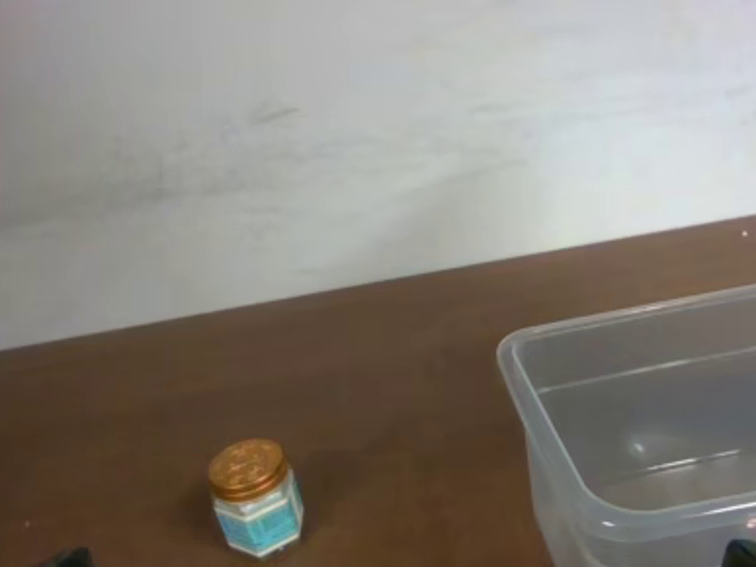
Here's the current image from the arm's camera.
Hooking the container at column 721, row 407 and towing it leftward across the picture would take it which way, away from the centre or toward the centre?
[A] away from the centre [B] toward the centre
Answer: B
Which border of the frame, right or left, lies furthest from the jar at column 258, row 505?
[A] right [B] left
Answer: A
